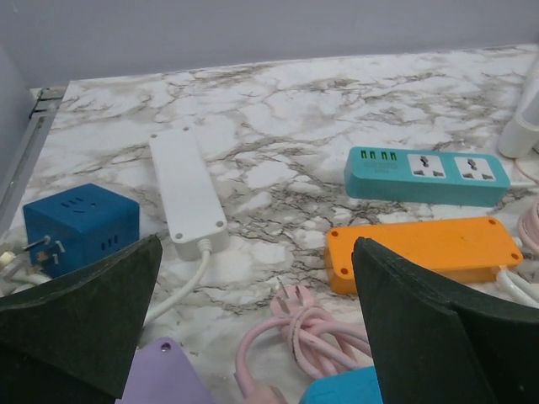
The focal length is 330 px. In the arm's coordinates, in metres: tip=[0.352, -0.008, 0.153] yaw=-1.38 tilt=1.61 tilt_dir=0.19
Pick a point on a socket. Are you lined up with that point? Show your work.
Socket: pixel (386, 174)
Where the gripper would land if lowered vertically: (261, 335)
Gap right in the picture ≈ 0.122 m
Gap up in the picture ≈ 0.160 m
Picture right, in the arm's axes = (cos(yaw), sin(yaw)) = (cos(-1.38), sin(-1.38)) = (0.190, -0.982)
Picture up, in the arm's axes = (-sin(yaw), cos(yaw)) = (0.982, 0.190)
Move = gap right × picture right + gap up × picture up = 0.122 × (0.190, -0.982) + 0.160 × (0.982, 0.190) = (0.180, -0.089) m
New position = tip + move = (0.352, -0.008) + (0.180, -0.089) = (0.532, -0.097) m
Distance to move = √(0.180² + (-0.089)²) = 0.201 m
Lined up (within 0.02 m)? 0.201 ≥ 0.02, so no
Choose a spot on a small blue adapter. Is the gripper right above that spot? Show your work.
Small blue adapter: pixel (77, 226)
Where the gripper would land if lowered vertically: (261, 335)
Gap right in the picture ≈ -0.131 m
Gap up in the picture ≈ 0.058 m
Picture right, in the arm's axes = (cos(yaw), sin(yaw)) = (cos(-1.38), sin(-1.38)) = (0.190, -0.982)
Picture up, in the arm's axes = (-sin(yaw), cos(yaw)) = (0.982, 0.190)
Move = gap right × picture right + gap up × picture up = -0.131 × (0.190, -0.982) + 0.058 × (0.982, 0.190) = (0.032, 0.140) m
New position = tip + move = (0.352, -0.008) + (0.032, 0.140) = (0.384, 0.132) m
Distance to move = √(0.032² + 0.140²) = 0.144 m
Lined up (within 0.02 m)? 0.144 ≥ 0.02, so no
